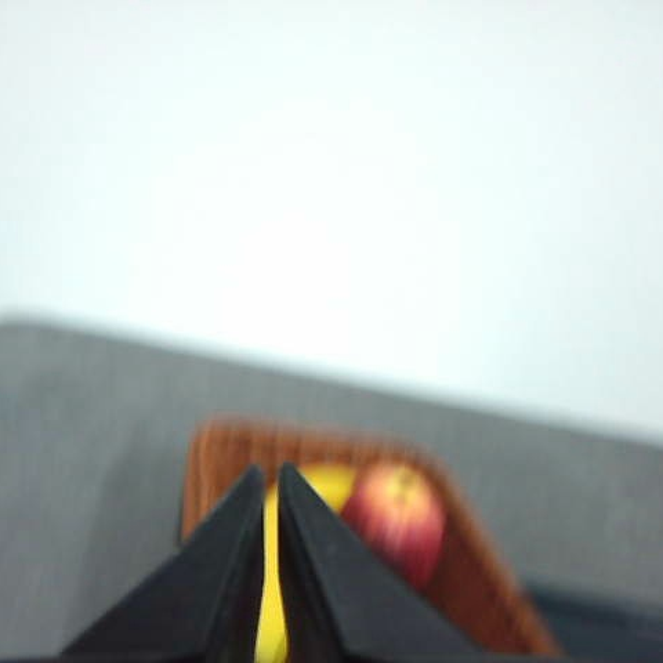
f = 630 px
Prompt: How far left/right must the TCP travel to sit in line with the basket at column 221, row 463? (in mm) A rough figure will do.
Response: Left: 38mm

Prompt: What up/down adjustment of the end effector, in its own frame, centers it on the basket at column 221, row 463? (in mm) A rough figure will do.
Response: Down: 185mm

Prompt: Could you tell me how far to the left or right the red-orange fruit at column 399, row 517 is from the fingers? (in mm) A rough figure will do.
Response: Right: 81mm

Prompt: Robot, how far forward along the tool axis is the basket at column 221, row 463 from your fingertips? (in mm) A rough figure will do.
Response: 300mm

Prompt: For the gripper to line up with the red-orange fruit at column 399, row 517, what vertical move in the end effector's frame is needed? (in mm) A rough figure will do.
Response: Down: 180mm

